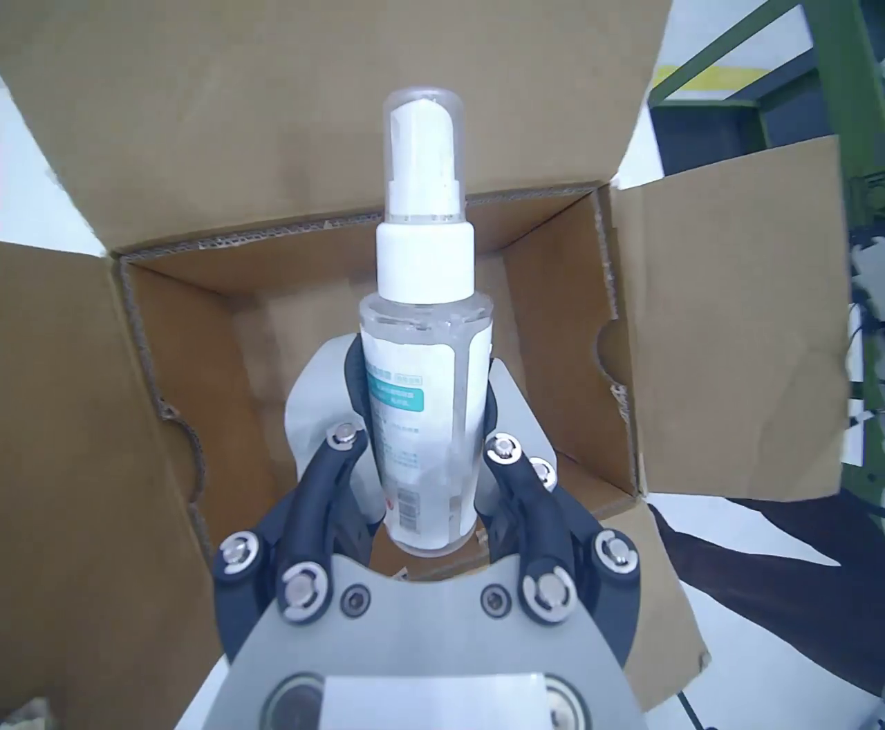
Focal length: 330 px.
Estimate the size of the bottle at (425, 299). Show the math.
Real span ≈ 15.5 cm
Endpoints: (425, 88), (425, 556)
Span in pixels = 556 − 88 = 468 px
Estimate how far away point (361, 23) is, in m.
0.125
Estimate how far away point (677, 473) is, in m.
0.241
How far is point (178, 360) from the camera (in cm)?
20.9
